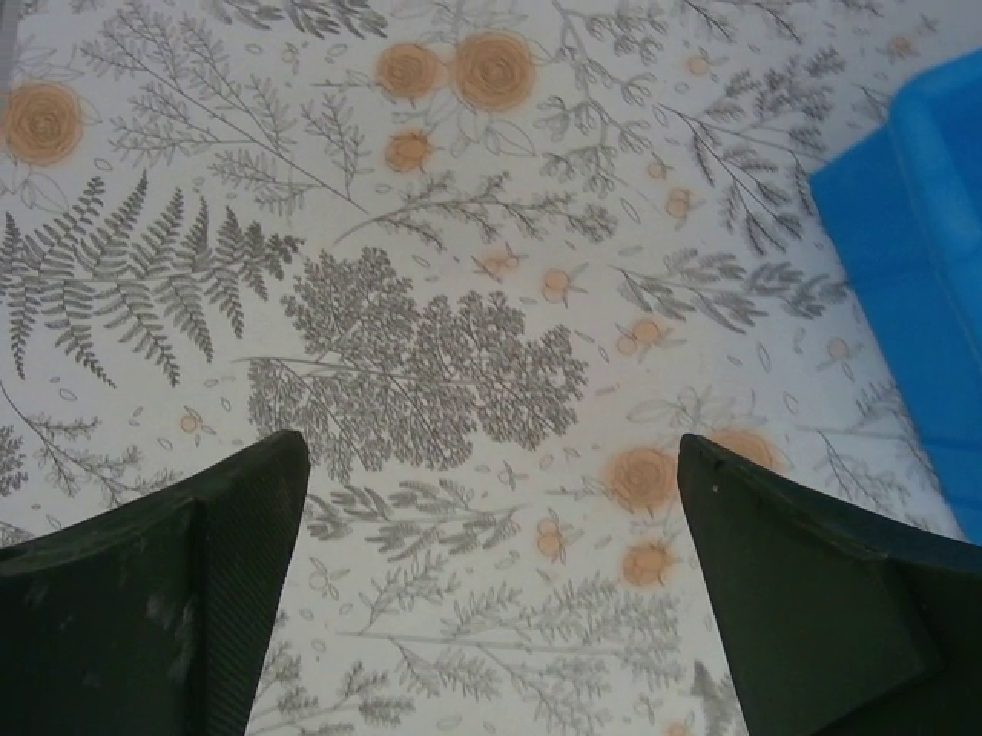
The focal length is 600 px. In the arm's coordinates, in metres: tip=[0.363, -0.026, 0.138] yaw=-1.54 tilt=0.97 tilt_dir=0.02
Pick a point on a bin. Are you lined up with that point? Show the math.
Bin: pixel (921, 261)
Going straight down, the gripper lands at: (488, 437)
Gap right in the image ≈ 0.163 m
Gap up in the image ≈ 0.066 m
Image right, in the arm's axes = (cos(yaw), sin(yaw)) = (cos(-1.54), sin(-1.54)) = (0.031, -1.000)
Image up, in the arm's axes = (-sin(yaw), cos(yaw)) = (1.000, 0.031)
Move = gap right * image right + gap up * image up = 0.163 * (0.031, -1.000) + 0.066 * (1.000, 0.031) = (0.071, -0.161) m
Goal = tip + move = (0.363, -0.026) + (0.071, -0.161) = (0.434, -0.187) m
Distance to move = sqrt(0.071^2 + (-0.161)^2) = 0.176 m
Lined up (within 0.02 m)? 0.176 >= 0.02, so no
